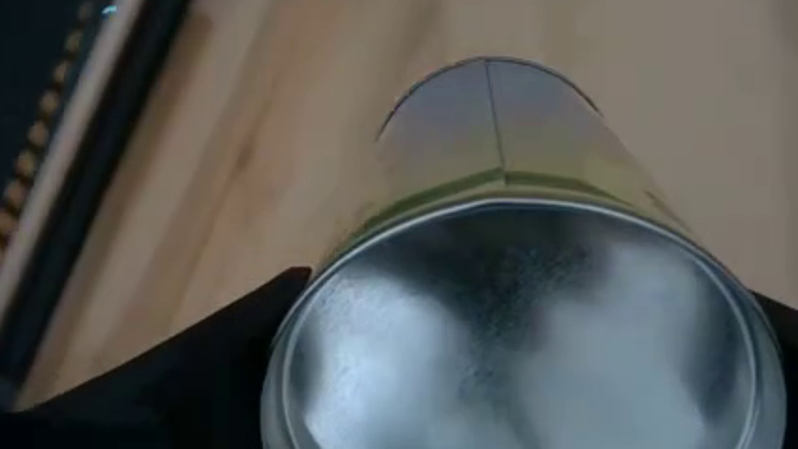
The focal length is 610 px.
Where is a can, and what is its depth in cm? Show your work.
Position in the image: (522, 333)
Opposite edges: (302, 295), (747, 293)
Span in the image = √((747 - 302)² + (295 - 293)²) = 445 px
Actual span ≈ 5.5 cm
Distance from the camera = focal length · actual span / span in the image = 610 · 5.5 / 445 = 7.5 cm
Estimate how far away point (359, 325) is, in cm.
7.9
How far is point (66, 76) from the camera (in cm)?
35.7
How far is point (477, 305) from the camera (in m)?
0.079
